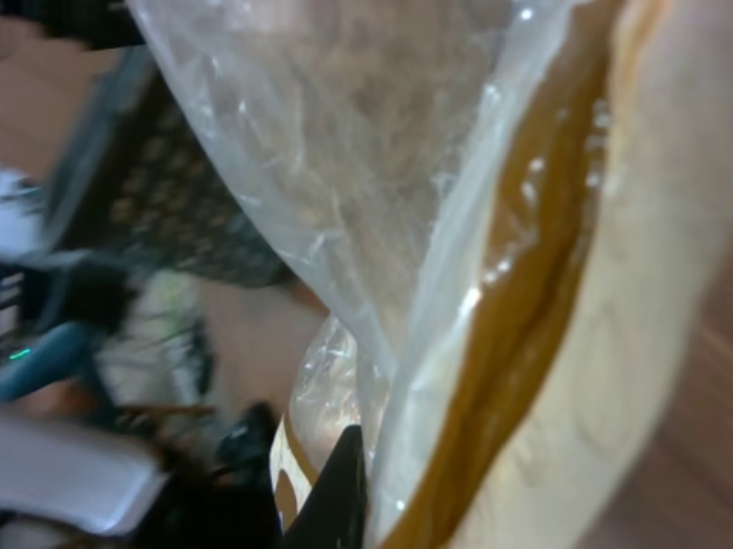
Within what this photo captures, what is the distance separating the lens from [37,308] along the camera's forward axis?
9.496ft

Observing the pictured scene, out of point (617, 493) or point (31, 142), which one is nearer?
point (617, 493)

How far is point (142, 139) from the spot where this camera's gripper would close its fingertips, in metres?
0.482

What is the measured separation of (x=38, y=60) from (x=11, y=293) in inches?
95.43

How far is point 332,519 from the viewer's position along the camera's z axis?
0.061m

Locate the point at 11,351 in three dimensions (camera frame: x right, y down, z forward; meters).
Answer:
(-1.655, 0.361, 2.434)

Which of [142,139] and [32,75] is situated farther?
[32,75]

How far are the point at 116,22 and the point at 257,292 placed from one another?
1.272ft

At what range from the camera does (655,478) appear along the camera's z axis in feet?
0.953

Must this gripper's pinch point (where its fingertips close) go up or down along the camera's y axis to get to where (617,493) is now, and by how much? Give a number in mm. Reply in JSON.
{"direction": "down", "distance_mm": 105}

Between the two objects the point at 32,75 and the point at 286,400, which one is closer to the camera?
the point at 286,400

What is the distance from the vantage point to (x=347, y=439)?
0.085 metres

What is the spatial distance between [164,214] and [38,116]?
1.283 feet

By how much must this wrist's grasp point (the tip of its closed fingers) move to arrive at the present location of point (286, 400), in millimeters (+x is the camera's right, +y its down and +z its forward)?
(-101, 115, 504)

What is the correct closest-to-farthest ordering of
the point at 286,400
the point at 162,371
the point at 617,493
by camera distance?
the point at 617,493 → the point at 286,400 → the point at 162,371

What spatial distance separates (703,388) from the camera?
288 millimetres

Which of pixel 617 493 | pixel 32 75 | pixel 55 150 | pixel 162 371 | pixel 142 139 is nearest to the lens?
pixel 617 493

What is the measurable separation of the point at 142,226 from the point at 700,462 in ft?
1.726

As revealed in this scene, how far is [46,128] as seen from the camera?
30.51 inches

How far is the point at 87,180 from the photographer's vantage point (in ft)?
1.585

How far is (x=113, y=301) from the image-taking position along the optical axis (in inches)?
134.59

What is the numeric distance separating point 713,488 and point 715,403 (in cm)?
4.8

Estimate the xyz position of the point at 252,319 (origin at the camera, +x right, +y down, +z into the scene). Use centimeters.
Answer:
(-16.1, 6.5, 72.6)

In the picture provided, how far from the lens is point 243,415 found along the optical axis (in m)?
0.619

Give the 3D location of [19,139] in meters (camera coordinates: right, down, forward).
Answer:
(-0.511, -0.200, 0.765)

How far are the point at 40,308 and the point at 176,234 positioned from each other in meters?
2.862
